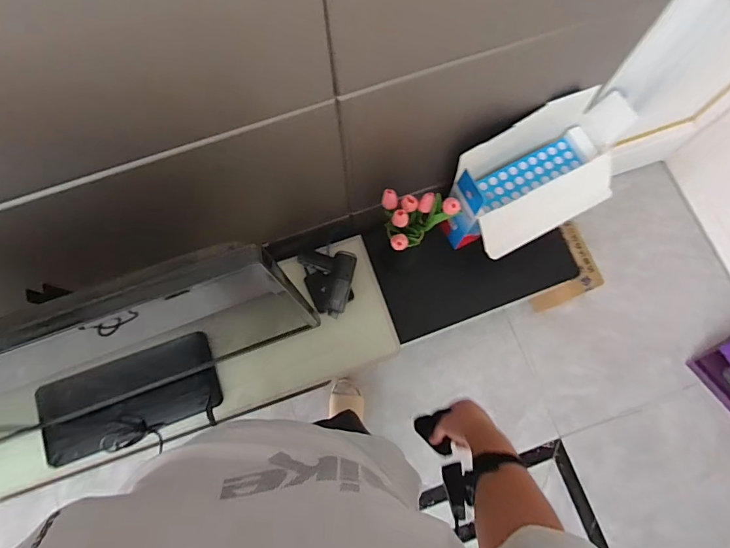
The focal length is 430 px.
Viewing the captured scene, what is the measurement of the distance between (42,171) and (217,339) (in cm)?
71.0

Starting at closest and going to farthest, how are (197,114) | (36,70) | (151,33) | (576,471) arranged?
(36,70) → (151,33) → (197,114) → (576,471)

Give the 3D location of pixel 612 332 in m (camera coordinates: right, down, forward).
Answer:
(0.871, 0.207, 1.529)

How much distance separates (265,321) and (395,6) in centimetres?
92.8

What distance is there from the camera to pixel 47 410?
1097 mm

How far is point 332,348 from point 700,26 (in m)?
0.993

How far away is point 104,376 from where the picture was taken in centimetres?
115.6

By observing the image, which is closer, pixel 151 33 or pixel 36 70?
pixel 36 70

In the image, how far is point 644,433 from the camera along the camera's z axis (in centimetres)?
144.0

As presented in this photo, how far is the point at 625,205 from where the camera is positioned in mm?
1580

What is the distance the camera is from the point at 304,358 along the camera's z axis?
3.468 feet

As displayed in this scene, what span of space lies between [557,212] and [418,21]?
51.8 cm

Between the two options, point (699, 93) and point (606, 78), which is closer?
point (606, 78)

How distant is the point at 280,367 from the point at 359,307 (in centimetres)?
24.1

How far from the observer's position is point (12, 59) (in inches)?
20.40

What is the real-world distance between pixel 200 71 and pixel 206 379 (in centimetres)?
68.1

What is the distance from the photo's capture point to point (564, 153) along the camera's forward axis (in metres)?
1.048

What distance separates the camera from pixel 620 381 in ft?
4.837

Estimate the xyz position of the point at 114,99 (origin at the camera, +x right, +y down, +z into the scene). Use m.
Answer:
(-0.361, -0.251, 0.627)

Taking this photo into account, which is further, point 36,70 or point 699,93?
point 699,93

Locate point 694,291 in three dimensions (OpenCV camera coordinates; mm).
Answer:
(1121, 59, 1477)

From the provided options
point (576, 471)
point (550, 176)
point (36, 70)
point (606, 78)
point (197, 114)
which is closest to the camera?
point (36, 70)

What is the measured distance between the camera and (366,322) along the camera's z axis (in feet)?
3.430
